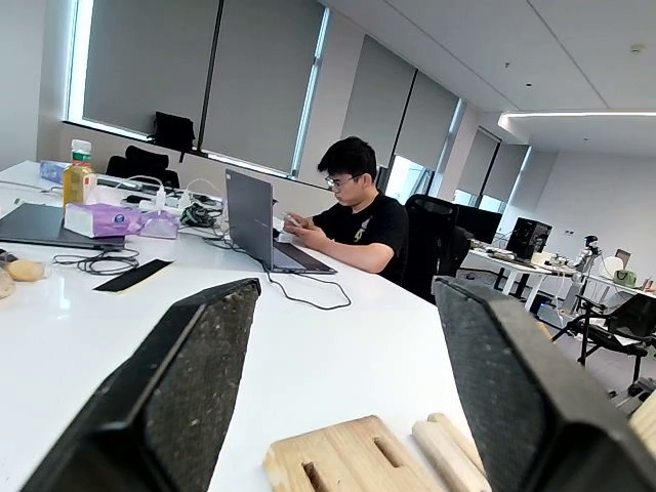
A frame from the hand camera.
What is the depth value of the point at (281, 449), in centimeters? 29.1 cm.
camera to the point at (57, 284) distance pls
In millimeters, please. 509 mm.
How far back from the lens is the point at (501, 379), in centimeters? 6.3 cm.
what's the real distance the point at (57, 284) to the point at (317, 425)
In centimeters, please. 48.5 cm.
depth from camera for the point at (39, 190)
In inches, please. 39.2 in.
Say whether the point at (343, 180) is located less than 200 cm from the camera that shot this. Yes.
